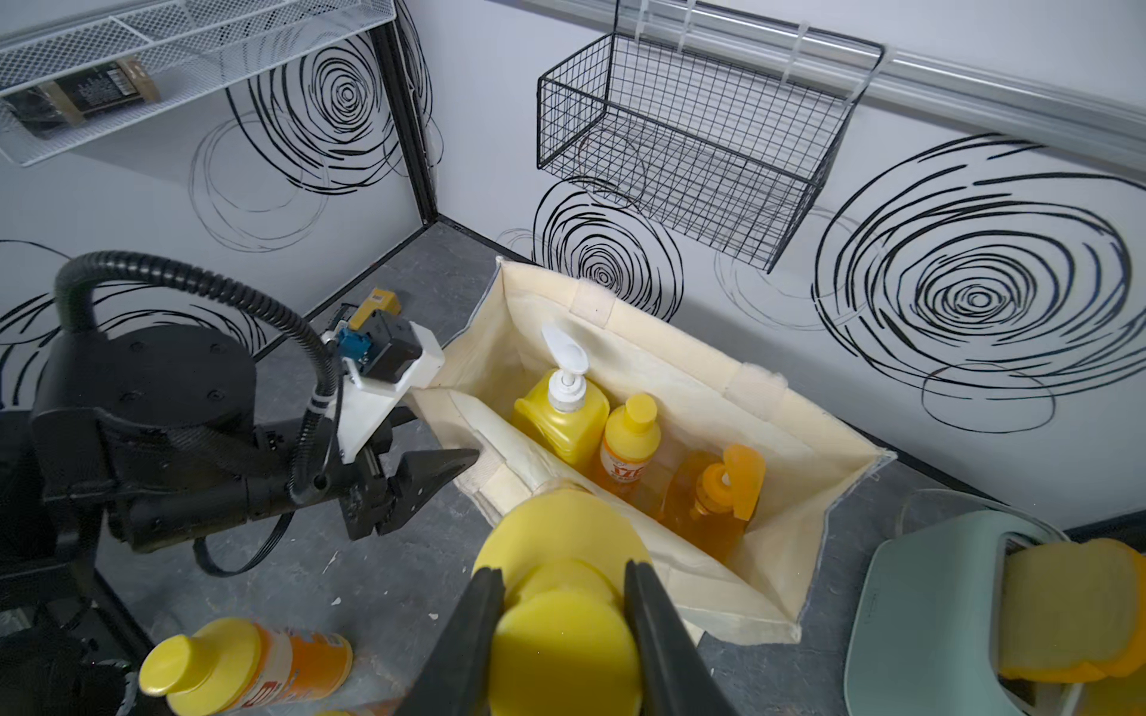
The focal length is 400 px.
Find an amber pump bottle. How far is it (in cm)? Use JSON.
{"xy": [714, 502], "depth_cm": 33.5}
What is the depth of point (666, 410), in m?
0.394
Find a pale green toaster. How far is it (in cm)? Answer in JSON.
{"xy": [929, 619], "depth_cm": 37.6}
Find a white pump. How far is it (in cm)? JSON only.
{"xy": [567, 387], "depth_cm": 35.2}
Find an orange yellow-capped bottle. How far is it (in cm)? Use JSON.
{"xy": [631, 446], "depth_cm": 37.3}
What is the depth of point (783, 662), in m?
0.456
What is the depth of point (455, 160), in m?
0.801
